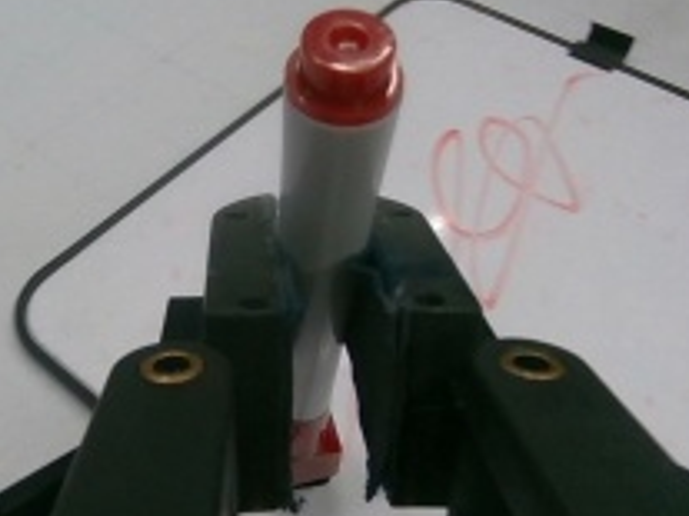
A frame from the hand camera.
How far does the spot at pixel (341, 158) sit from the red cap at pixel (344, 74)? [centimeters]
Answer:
1.1 centimeters
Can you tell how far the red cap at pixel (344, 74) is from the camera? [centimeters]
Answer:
8.2 centimeters
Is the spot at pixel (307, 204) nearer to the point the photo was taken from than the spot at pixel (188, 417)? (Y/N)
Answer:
N
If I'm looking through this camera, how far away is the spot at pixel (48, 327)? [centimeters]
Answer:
18.1 centimeters
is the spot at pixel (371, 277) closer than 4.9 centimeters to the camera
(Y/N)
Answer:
N
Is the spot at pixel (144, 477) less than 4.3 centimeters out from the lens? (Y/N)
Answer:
N
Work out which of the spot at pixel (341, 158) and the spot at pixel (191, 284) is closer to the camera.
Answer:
the spot at pixel (341, 158)
